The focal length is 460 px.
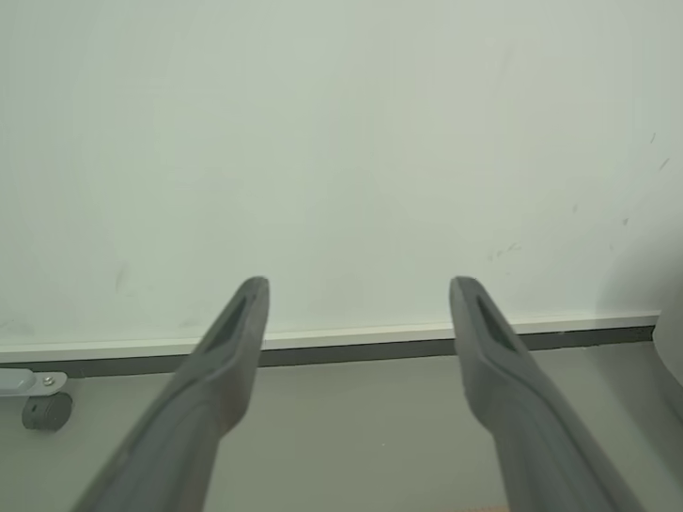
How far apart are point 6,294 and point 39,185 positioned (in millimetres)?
200

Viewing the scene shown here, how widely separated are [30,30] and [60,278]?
0.331 m

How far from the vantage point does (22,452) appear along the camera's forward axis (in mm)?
639

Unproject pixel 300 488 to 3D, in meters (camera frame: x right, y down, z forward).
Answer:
(-0.054, 0.313, 0.593)

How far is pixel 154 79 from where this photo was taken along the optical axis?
541 millimetres

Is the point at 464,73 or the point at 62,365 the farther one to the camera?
the point at 62,365

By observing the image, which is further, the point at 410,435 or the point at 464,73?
the point at 410,435

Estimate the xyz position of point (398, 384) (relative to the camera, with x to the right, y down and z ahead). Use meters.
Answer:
(0.097, 0.213, 0.736)

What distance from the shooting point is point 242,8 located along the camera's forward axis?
510mm

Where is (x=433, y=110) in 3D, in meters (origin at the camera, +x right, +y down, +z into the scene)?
(0.118, -0.182, 0.575)

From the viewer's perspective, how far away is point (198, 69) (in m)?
0.538

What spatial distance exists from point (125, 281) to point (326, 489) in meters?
0.414

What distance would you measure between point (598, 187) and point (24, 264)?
82.9 cm

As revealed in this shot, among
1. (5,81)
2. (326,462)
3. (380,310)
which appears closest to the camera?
(5,81)

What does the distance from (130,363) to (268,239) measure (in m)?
0.331

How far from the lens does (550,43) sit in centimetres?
54.3

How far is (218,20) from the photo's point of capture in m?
0.514

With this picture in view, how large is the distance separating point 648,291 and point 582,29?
456mm

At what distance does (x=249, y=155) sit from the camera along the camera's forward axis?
59.2cm

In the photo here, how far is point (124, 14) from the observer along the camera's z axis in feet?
1.661

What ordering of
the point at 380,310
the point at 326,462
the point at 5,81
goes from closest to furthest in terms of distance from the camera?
the point at 5,81
the point at 326,462
the point at 380,310

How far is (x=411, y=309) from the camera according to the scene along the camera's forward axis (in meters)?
0.731

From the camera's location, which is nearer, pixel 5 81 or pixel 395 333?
pixel 5 81
